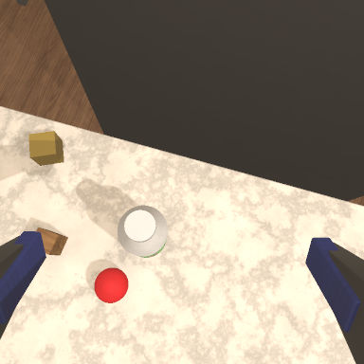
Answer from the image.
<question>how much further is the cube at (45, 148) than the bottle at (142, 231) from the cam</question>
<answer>12.1cm</answer>
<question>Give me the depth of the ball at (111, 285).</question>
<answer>34.8cm</answer>
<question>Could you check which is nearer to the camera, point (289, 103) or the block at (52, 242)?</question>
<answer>The block at (52, 242)</answer>
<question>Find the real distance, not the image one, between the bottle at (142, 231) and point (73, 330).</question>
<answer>20.0cm</answer>
